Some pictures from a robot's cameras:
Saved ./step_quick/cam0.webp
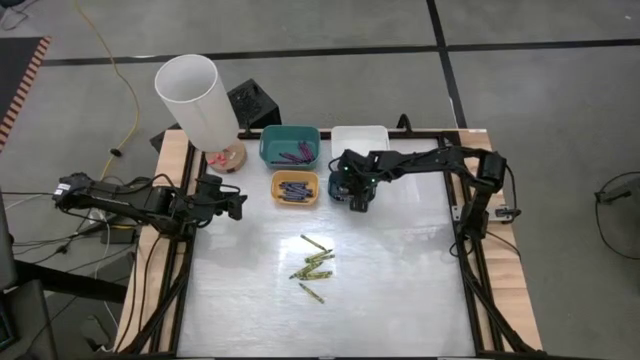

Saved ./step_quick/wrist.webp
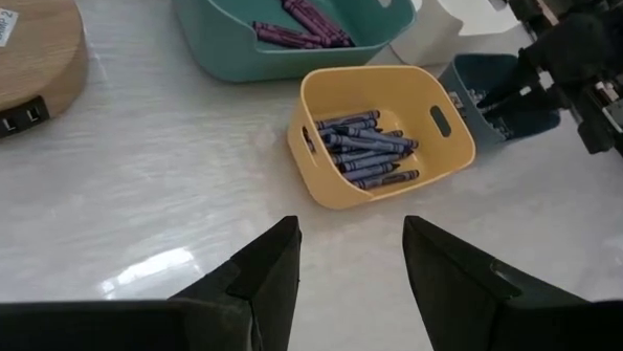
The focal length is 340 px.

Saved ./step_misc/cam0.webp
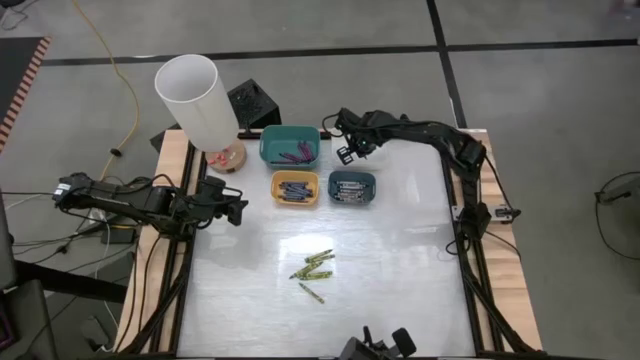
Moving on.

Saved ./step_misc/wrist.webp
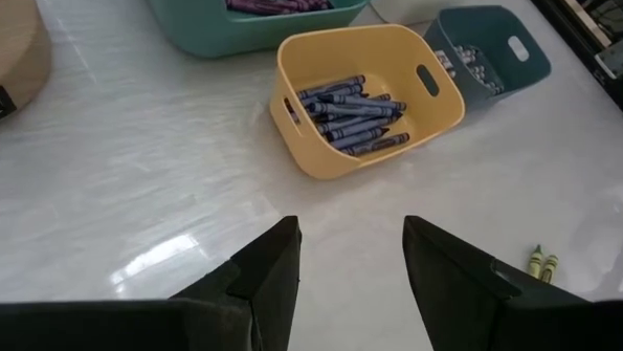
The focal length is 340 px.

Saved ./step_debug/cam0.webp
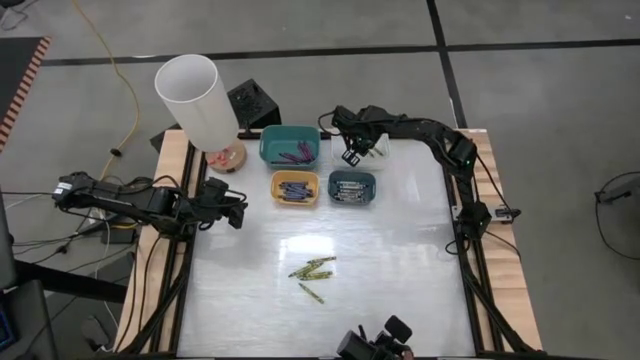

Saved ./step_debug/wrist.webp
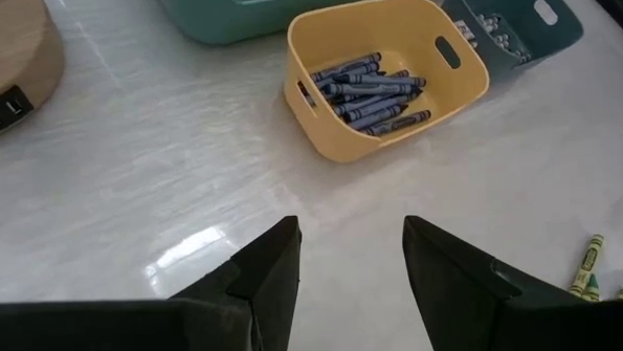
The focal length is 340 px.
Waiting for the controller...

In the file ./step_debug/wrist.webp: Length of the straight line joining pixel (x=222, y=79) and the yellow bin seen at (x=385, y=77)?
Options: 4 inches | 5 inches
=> 5 inches
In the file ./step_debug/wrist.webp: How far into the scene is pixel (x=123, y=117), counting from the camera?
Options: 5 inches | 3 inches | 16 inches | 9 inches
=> 9 inches
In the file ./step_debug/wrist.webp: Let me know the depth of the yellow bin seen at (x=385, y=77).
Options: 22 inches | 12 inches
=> 12 inches
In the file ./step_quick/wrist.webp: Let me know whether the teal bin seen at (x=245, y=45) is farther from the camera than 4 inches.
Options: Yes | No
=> Yes
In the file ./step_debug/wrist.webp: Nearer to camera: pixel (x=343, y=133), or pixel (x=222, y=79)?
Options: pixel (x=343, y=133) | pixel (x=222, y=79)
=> pixel (x=343, y=133)
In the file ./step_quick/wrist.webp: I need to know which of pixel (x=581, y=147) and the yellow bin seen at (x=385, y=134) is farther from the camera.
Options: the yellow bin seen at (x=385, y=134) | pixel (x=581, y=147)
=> pixel (x=581, y=147)
